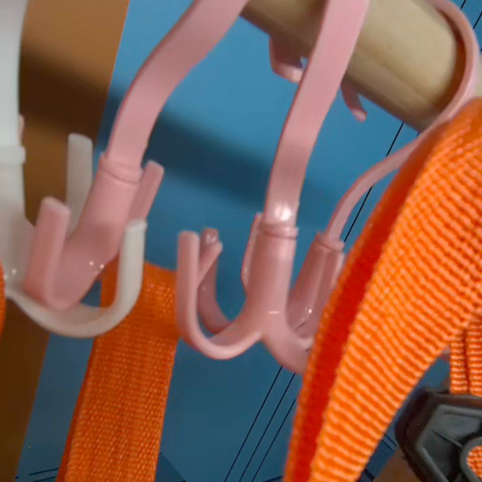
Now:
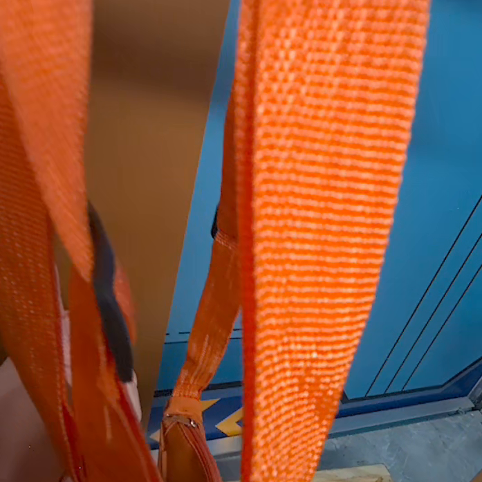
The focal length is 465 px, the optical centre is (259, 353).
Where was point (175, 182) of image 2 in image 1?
[26, 352]
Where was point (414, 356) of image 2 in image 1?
[258, 456]
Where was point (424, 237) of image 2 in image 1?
[258, 365]
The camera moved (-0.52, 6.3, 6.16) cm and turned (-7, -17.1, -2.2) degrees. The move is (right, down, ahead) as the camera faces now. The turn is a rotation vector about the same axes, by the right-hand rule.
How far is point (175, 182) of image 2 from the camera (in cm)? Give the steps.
Match in image 1: (26, 352)
Lens distortion: small, but non-square pixels can throw off triangulation
Depth ≈ 33.7 cm
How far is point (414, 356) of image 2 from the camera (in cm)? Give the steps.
Match in image 1: (258, 456)
Lens distortion: small, but non-square pixels can throw off triangulation
Depth ≈ 65.6 cm
